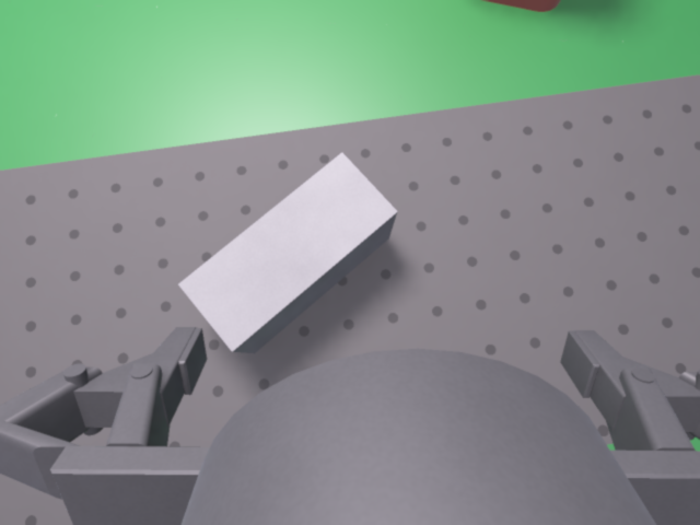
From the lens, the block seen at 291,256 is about 21.7 centimeters away.
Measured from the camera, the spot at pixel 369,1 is 30.5 centimeters away.
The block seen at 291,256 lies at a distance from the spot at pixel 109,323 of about 12.3 centimeters.
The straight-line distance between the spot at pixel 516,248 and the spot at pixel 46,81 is 31.3 centimeters.
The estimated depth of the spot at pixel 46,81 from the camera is 29.3 centimeters.
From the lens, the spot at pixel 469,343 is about 25.7 centimeters away.
